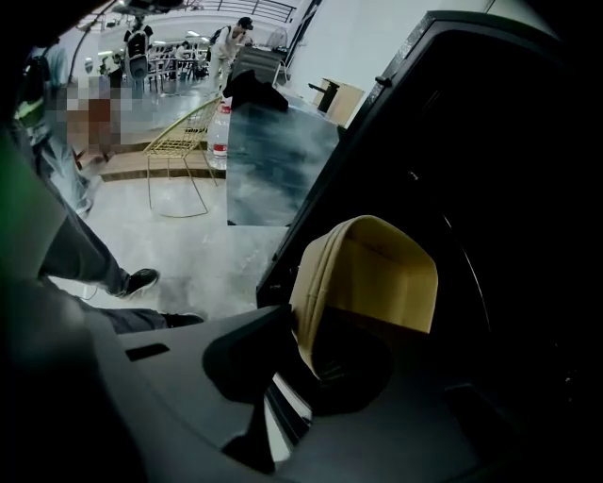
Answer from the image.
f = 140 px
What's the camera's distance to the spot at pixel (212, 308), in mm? It's 663 millimetres away.
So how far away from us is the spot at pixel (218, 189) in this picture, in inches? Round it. Around 41 inches.
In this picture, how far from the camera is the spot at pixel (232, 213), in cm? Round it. Maybe 85 centimetres.
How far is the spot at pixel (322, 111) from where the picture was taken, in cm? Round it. Its depth is about 61 centimetres.
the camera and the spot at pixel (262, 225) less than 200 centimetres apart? yep
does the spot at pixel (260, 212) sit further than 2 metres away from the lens nope
